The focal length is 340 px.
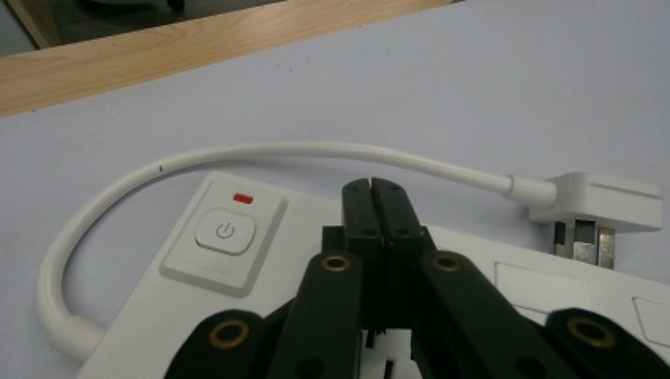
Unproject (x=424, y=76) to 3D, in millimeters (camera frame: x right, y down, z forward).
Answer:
(56, -72, 216)

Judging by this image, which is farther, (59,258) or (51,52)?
(51,52)

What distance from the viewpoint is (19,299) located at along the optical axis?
0.12 metres

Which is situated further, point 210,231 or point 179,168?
point 179,168

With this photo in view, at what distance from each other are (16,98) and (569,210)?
0.30 m

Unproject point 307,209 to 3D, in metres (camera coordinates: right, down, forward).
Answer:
(-0.010, 0.007, 0.120)

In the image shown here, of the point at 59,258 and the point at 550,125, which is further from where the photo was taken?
the point at 550,125

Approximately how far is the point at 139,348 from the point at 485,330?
87 millimetres

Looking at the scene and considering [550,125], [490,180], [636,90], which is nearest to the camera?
[490,180]

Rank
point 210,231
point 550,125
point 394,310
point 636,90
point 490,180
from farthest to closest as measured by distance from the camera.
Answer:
1. point 636,90
2. point 550,125
3. point 490,180
4. point 210,231
5. point 394,310

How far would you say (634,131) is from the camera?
19.9 cm

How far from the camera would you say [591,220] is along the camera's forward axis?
0.13 meters

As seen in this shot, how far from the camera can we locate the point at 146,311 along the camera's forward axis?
3.78 inches

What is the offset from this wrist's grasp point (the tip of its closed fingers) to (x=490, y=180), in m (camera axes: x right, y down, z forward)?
(0.052, -0.011, 0.023)

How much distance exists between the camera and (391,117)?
0.627 ft

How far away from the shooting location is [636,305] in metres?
0.11

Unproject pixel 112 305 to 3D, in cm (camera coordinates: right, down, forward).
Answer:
(-7.8, 4.1, 11.9)

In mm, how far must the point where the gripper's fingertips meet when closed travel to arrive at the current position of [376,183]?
17

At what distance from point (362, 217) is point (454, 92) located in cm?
15.6

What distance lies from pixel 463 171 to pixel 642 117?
0.16m

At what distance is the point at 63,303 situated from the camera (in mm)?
111

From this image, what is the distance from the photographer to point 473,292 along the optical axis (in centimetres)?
6.1

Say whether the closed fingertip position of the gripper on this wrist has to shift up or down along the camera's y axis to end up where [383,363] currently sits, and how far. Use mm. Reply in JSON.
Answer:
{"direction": "down", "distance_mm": 35}

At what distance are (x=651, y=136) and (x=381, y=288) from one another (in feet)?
0.71

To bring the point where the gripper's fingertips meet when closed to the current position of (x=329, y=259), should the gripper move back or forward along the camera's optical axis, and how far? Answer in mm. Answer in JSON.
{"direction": "back", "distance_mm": 42}

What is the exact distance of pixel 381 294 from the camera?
0.259ft

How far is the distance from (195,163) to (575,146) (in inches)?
7.86
